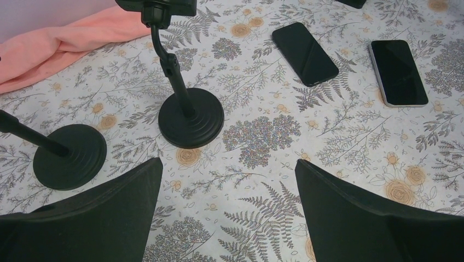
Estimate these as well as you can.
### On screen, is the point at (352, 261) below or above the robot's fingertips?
The point at (352, 261) appears below the robot's fingertips in the frame.

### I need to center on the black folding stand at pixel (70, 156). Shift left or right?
Pretty sure it's left.

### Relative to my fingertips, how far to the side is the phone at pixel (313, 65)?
6.0 inches right or so.

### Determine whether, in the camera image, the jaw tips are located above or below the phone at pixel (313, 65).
In the camera image, the jaw tips are below the phone at pixel (313, 65).

